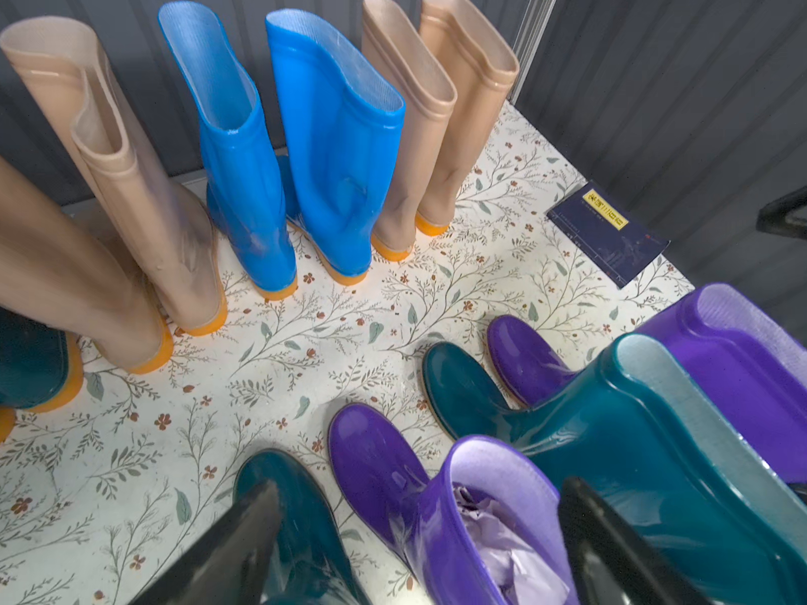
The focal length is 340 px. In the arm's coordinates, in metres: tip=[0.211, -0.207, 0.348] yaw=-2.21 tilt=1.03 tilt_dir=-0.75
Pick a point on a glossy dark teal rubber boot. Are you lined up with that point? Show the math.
Glossy dark teal rubber boot: at (310, 570)
Going straight down, the gripper lands at: (366, 517)
Error right in the picture: about -0.045 m
Error up in the picture: about -0.036 m
Picture right, in the arm's axes = (cos(yaw), sin(yaw)) = (cos(-2.21), sin(-2.21)) = (-0.597, -0.803)
Picture up, in the arm's axes = (-sin(yaw), cos(yaw)) = (0.803, -0.597)
Move = error right * picture right + error up * picture up = -0.045 * (-0.597, -0.803) + (-0.036) * (0.803, -0.597) = (-0.002, 0.058) m
Target = tip + move = (0.211, -0.207) + (-0.002, 0.058) = (0.209, -0.149) m
Length of the move = sqrt((-0.002)^2 + 0.058^2) = 0.058 m
Lined up (within 0.02 m)? 0.058 >= 0.02, so no
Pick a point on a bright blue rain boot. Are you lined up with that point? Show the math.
Bright blue rain boot: at (343, 110)
Going straight down, the gripper lands at: (366, 517)
Error right in the picture: about -0.050 m
Error up in the picture: about 0.284 m
Picture right, in the arm's axes = (cos(yaw), sin(yaw)) = (cos(-2.21), sin(-2.21)) = (-0.597, -0.803)
Picture up, in the arm's axes = (-sin(yaw), cos(yaw)) = (0.803, -0.597)
Move = error right * picture right + error up * picture up = -0.050 * (-0.597, -0.803) + 0.284 * (0.803, -0.597) = (0.258, -0.129) m
Target = tip + move = (0.211, -0.207) + (0.258, -0.129) = (0.469, -0.336) m
Length of the move = sqrt(0.258^2 + (-0.129)^2) = 0.288 m
Lined up (within 0.02 m)? 0.288 >= 0.02, so no
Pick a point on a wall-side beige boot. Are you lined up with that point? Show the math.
Wall-side beige boot: at (51, 47)
Going straight down, the gripper lands at: (366, 517)
Error right in the picture: about -0.261 m
Error up in the picture: about 0.274 m
Picture right, in the arm's axes = (cos(yaw), sin(yaw)) = (cos(-2.21), sin(-2.21)) = (-0.597, -0.803)
Picture up, in the arm's axes = (-sin(yaw), cos(yaw)) = (0.803, -0.597)
Move = error right * picture right + error up * picture up = -0.261 * (-0.597, -0.803) + 0.274 * (0.803, -0.597) = (0.376, 0.046) m
Target = tip + move = (0.211, -0.207) + (0.376, 0.046) = (0.587, -0.161) m
Length of the move = sqrt(0.376^2 + 0.046^2) = 0.379 m
Lined up (within 0.02 m)? 0.379 >= 0.02, so no
